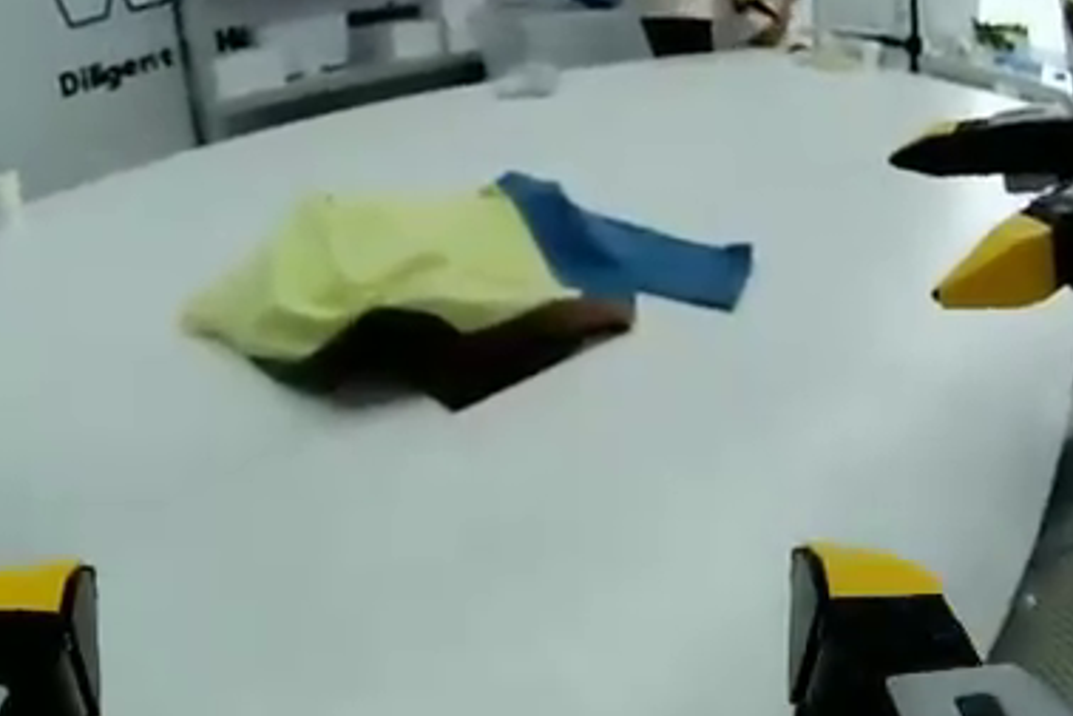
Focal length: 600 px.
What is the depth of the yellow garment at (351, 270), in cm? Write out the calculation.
Real size ≈ 24.8 cm
Endpoints: (198, 295), (531, 241)
Size in the image = √((531 − 198)² + (295 − 241)²) = 337 px
Distance from the camera = focal length × real size / size in the image = 600 × 24.8 / 337 = 44.2 cm
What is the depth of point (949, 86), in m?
1.204
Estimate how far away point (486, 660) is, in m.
0.178
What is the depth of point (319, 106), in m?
2.641
